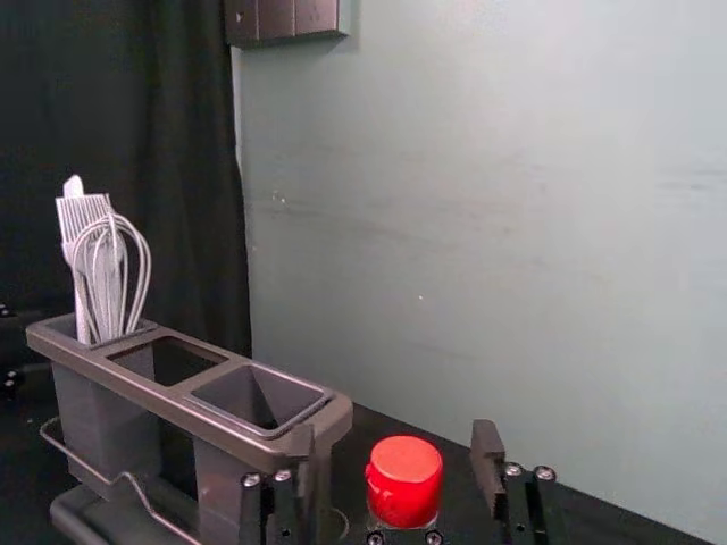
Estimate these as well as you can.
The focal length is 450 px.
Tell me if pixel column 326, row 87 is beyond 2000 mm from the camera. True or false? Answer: false
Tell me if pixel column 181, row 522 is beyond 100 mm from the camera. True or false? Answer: true
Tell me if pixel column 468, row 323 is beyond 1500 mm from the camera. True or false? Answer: false
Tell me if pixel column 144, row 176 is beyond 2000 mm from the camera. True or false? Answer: false
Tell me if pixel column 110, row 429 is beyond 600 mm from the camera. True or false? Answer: false
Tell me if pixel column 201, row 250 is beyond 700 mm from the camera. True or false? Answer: true
